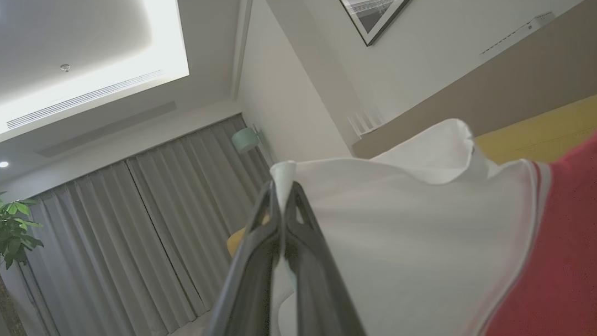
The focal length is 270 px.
the spot at (233, 186) vs the spot at (391, 7) depth delta = 2.02 metres.
estimated depth of the spot at (230, 121) = 3.56 metres.
camera range to the spot at (490, 114) = 0.95 metres.
camera range to the spot at (28, 108) = 2.07 metres.
estimated depth of the spot at (38, 67) = 1.80 metres.
distance the spot at (490, 114) to the spot at (8, 320) = 3.50 metres.
estimated depth of the spot at (8, 320) = 1.93 metres.
